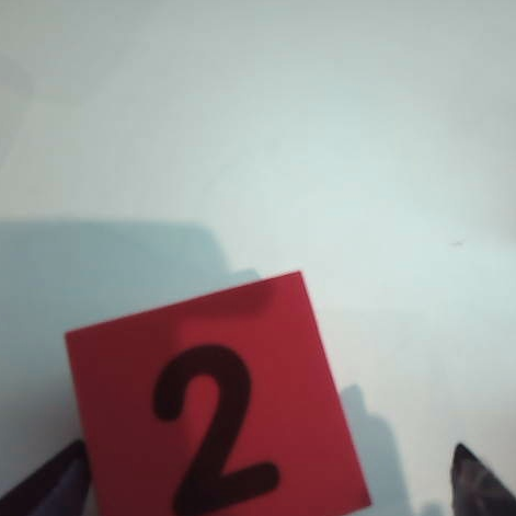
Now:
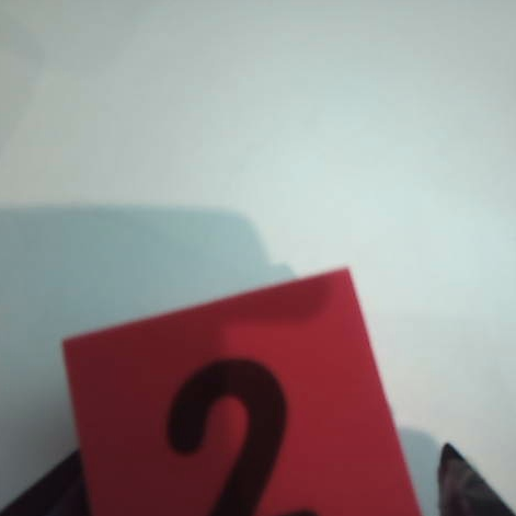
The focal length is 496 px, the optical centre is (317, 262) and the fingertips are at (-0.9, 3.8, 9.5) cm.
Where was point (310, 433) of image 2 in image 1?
[270, 403]
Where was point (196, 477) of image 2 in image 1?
[177, 438]
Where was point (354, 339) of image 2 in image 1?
[305, 327]
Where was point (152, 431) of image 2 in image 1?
[141, 403]
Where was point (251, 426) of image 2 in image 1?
[221, 398]
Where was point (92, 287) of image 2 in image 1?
[80, 291]
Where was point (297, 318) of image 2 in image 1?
[258, 312]
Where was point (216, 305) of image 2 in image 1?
[192, 302]
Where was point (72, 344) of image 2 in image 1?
[74, 336]
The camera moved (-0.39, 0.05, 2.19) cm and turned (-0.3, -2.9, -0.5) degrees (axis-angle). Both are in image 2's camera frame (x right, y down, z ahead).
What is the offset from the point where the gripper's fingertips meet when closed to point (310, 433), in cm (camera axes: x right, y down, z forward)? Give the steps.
In image 1: (270, 403)
Lens distortion: small
With the camera's turn undone = (270, 403) rotated by (0.3, 2.9, 0.5) degrees = (294, 399)
Disparity in y = 399 - 433 = -34 px
Pixels from centre = 399 - 262 = 137 px
Depth = (focal length * move down - pixels from centre * move ahead) / disparity = (496 * 0.05 - 137 * 2.19) / (-34) = (24.8 - 300.03) / (-34) = -275.23 / (-34) = 8.1 cm
Right of the camera = (x - centre x) * depth / focal length = (310 - 317) * 8.1 / 496 = -0.1 cm
Down from the camera = (y - centre y) * depth / focal length = (433 - 262) * 8.1 / 496 = 2.8 cm
From the fingertips = (right, down, depth) - fingertips = (-0.1, 2.8, 8.1) - (-0.9, 3.8, 9.5) = (0.8, -1.0, -1.4) cm
If I closed now, would that point be between the fingertips? maybe
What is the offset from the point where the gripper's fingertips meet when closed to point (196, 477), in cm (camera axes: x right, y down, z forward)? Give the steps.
In image 1: (177, 438)
Lens distortion: small
With the camera's turn undone = (177, 438) rotated by (0.3, 2.9, 0.5) degrees = (202, 432)
Disparity in y = 432 - 477 = -45 px
Pixels from centre = 432 - 262 = 170 px
Depth = (focal length * move down - pixels from centre * move ahead) / disparity = (496 * 0.05 - 170 * 2.19) / (-45) = (24.8 - 372.3) / (-45) = -347.5 / (-45) = 7.7 cm
Right of the camera = (x - centre x) * depth / focal length = (196 - 317) * 7.7 / 496 = -1.9 cm
Down from the camera = (y - centre y) * depth / focal length = (477 - 262) * 7.7 / 496 = 3.3 cm
From the fingertips = (right, down, depth) - fingertips = (-1.9, 3.3, 7.7) - (-0.9, 3.8, 9.5) = (-1.0, -0.5, -1.8) cm
If I closed now, would that point be between the fingertips? maybe
